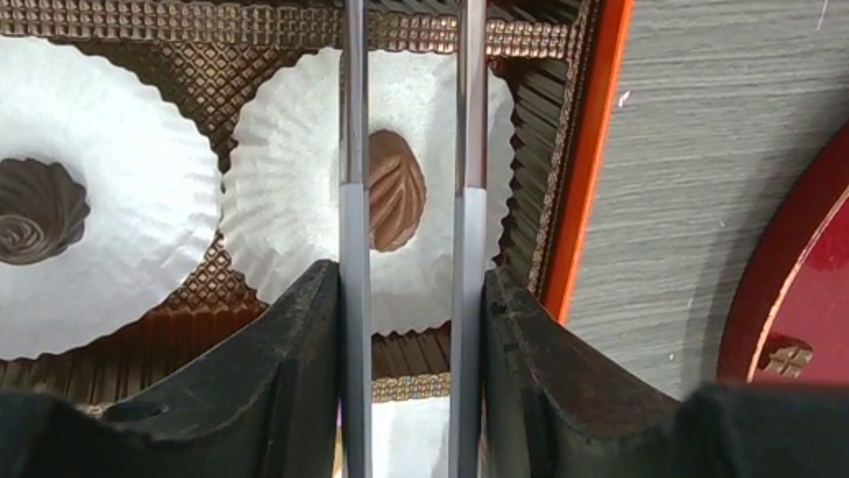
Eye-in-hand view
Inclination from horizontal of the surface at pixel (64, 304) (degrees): 45
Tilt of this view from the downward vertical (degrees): 34
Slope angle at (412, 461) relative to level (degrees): 12
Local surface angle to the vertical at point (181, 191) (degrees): 79
